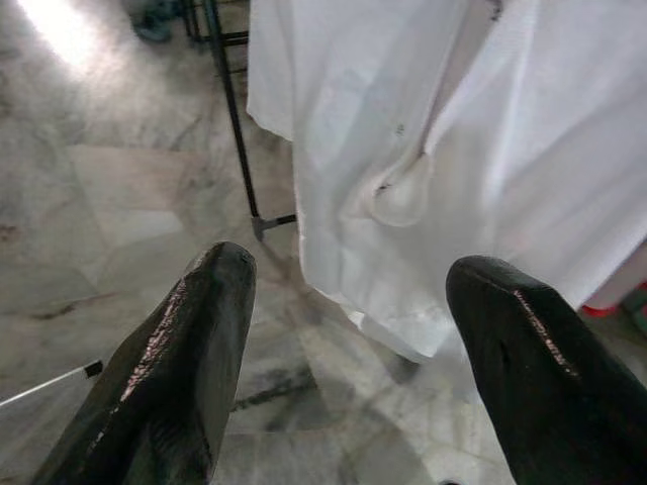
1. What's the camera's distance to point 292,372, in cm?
approximately 78.9 centimetres
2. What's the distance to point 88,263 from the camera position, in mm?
approximately 883 millimetres
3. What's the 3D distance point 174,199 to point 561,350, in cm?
approximately 102.0 centimetres
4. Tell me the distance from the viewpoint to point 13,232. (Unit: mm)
approximately 911 millimetres
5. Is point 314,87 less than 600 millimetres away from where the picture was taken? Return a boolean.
true
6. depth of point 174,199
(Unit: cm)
approximately 99.0 centimetres
